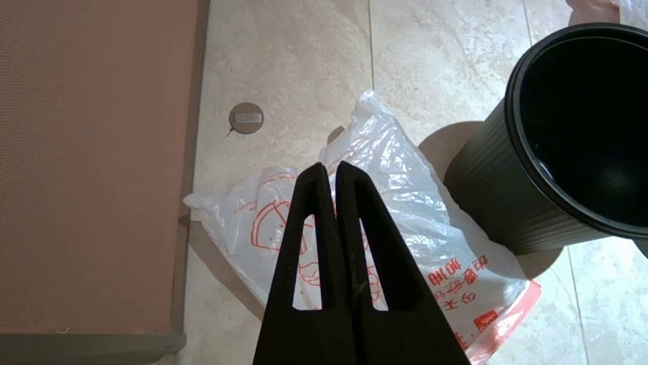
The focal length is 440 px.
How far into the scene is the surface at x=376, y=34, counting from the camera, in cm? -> Along the camera's viewing axis, the surface at x=376, y=34 is 84.1 cm out.
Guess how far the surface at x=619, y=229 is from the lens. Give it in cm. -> The estimated depth of the surface at x=619, y=229 from the camera is 44.8 cm.
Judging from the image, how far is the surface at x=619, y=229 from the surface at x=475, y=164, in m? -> As the crow flies, the surface at x=619, y=229 to the surface at x=475, y=164 is 0.194 m.
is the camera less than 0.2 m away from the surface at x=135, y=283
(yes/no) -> no
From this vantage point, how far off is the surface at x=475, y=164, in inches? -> From the lens, the surface at x=475, y=164 is about 23.9 in away.
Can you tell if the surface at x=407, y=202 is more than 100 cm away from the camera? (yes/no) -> no
